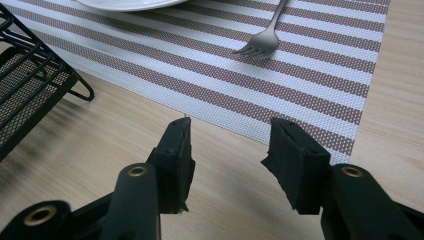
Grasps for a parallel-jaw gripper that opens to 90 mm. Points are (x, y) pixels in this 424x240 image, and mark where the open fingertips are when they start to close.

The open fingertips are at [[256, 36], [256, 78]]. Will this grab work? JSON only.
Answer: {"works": false, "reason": "slips"}

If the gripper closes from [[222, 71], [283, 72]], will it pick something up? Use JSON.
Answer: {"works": false, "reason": "slips"}

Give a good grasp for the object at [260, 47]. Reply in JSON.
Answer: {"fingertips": [[233, 51], [280, 60]]}

